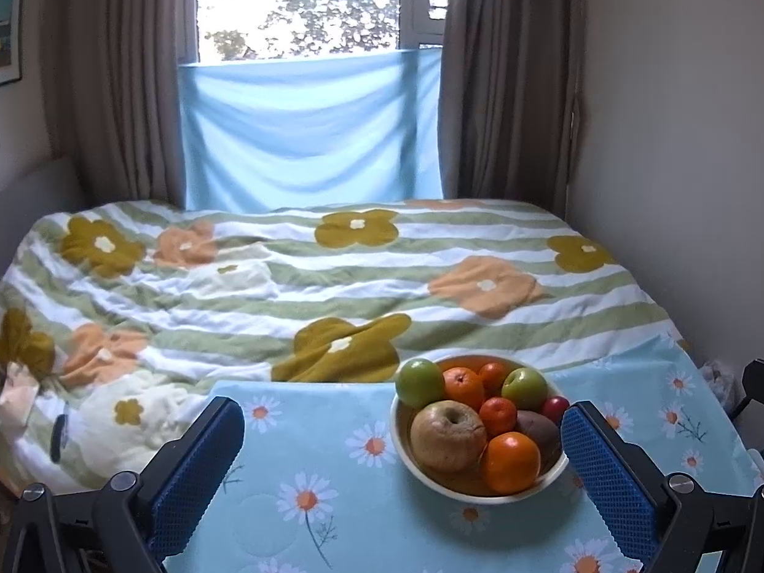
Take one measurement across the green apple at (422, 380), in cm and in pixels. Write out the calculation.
True size: about 5.0 cm
Edge pixels: (396, 392), (442, 373)
Size in pixels = sqrt((442 - 396)^2 + (392 - 373)^2) = 50 px
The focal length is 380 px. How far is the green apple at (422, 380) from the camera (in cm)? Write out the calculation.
Depth = focal length * true size / size in pixels = 380 * 5.0 / 50 = 38.0 cm
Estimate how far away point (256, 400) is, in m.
0.430
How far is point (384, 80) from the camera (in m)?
1.382
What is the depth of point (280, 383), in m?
0.459
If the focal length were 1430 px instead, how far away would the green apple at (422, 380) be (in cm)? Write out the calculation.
Depth = focal length * true size / size in pixels = 1430 * 5.0 / 50 = 143.0 cm
